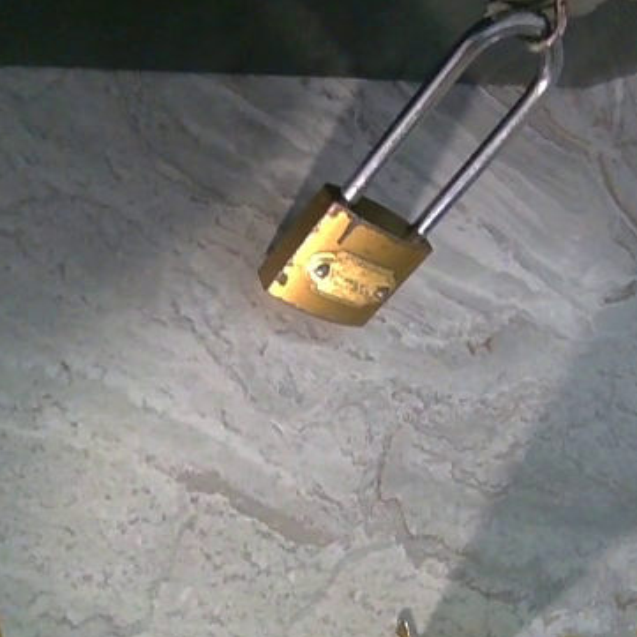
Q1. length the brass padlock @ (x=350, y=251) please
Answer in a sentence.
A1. My estimate is 2.9 inches.

